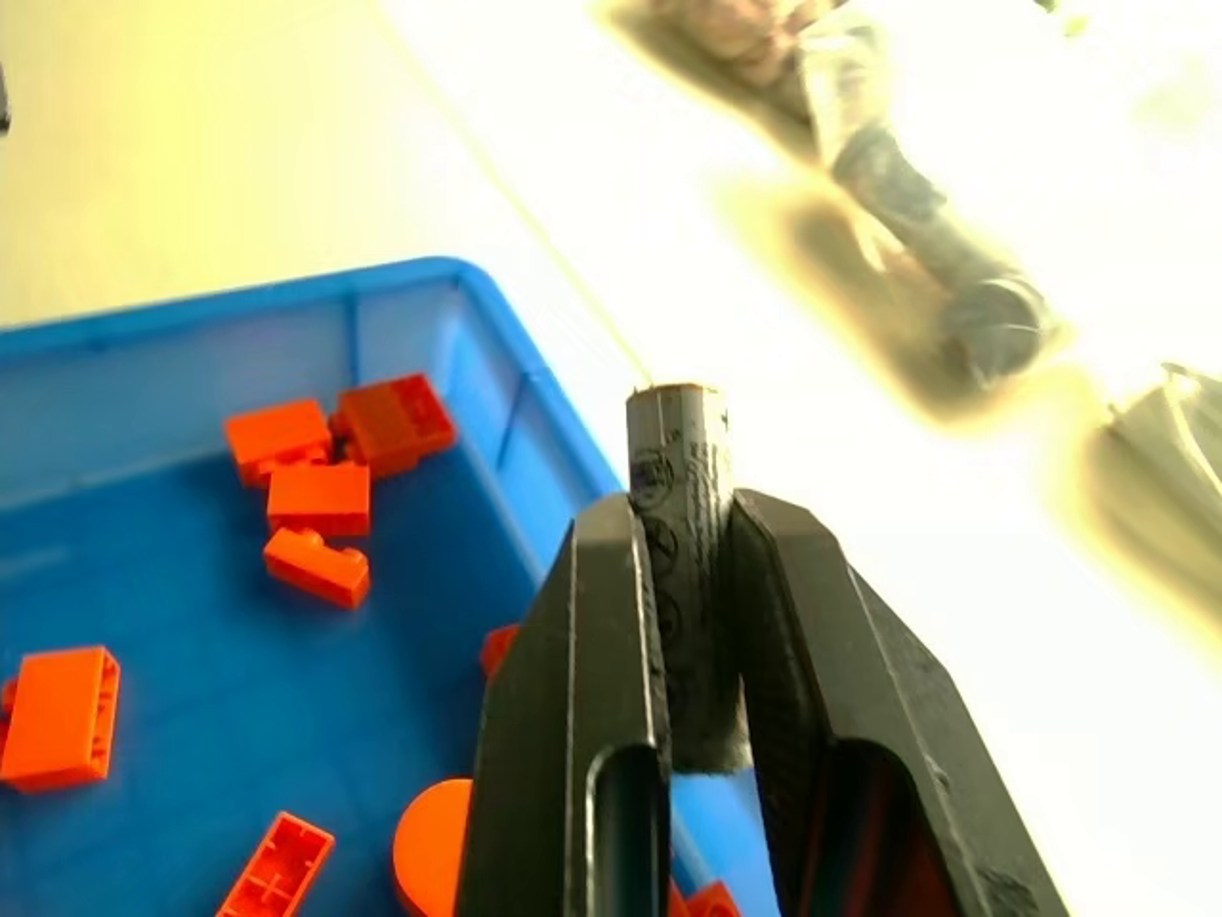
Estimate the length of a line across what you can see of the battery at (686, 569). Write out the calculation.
Real span ~ 4.7 cm
Edges: (674, 385), (700, 772)
Span in pixels = sqrt((700 - 674)**2 + (772 - 385)**2) = 388 px
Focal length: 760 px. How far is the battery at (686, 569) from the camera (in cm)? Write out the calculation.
Depth = focal length * real span / span in pixels = 760 * 4.7 / 388 = 9.2 cm
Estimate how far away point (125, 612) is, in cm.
20.7
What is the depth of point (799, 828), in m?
0.065
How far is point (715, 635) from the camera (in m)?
0.088
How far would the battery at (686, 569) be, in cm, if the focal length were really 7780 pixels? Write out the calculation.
Depth = focal length * real span / span in pixels = 7780 * 4.7 / 388 = 94.2 cm
